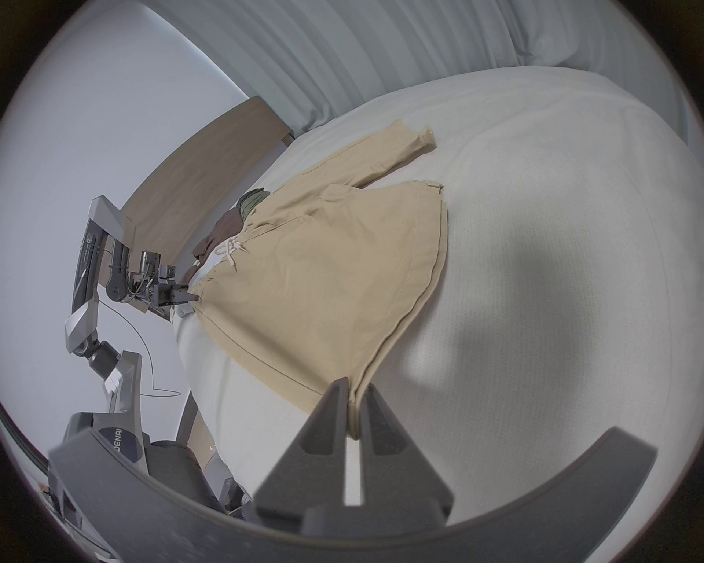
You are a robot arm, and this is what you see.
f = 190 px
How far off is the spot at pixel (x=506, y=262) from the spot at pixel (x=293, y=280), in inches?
7.9

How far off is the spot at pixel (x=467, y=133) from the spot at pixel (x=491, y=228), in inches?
8.3

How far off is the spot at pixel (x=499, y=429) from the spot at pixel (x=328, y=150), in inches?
27.1

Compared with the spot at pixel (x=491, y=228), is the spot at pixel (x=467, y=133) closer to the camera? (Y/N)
N

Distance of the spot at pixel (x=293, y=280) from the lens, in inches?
8.2

